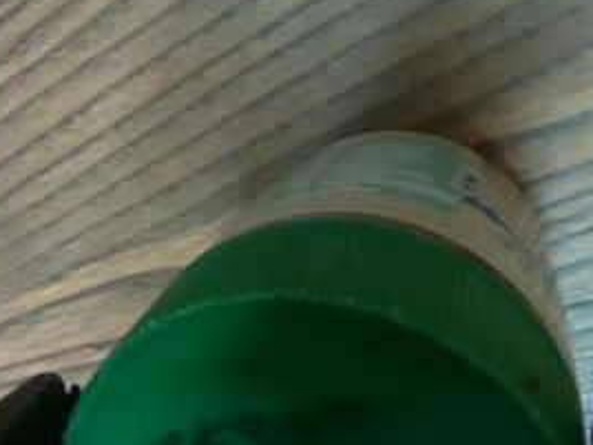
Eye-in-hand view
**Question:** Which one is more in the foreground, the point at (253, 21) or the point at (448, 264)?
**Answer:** the point at (448, 264)

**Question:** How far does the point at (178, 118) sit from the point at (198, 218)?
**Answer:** ~24 mm

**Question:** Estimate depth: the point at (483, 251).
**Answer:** ~100 mm

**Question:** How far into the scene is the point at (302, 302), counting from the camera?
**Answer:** ~77 mm

